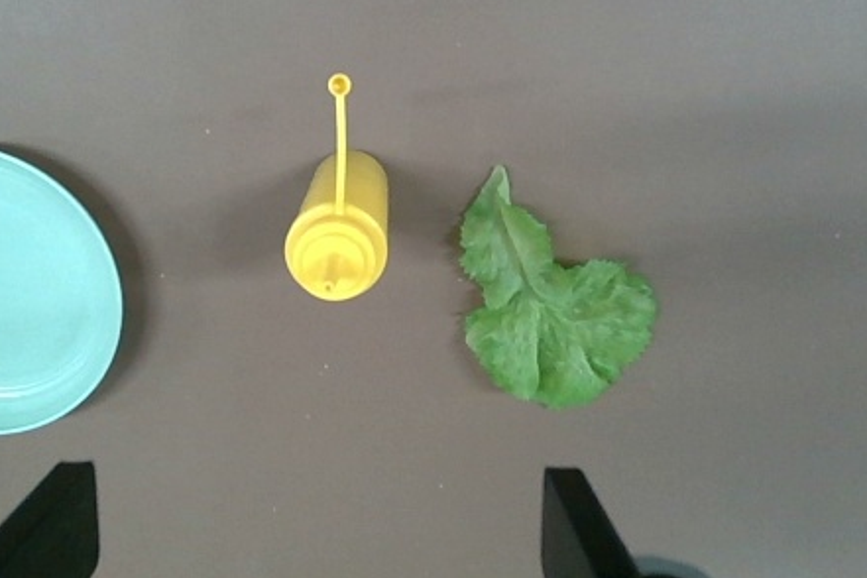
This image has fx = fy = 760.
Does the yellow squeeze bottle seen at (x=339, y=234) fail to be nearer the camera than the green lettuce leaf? no
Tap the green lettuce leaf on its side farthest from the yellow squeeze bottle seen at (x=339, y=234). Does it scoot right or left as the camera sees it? left
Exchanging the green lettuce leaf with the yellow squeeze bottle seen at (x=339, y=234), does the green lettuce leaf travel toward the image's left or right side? left
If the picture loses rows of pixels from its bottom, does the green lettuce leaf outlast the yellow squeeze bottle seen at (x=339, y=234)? no
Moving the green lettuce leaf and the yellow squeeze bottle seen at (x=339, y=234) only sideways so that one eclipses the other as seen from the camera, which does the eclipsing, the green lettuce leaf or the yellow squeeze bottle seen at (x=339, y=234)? the yellow squeeze bottle
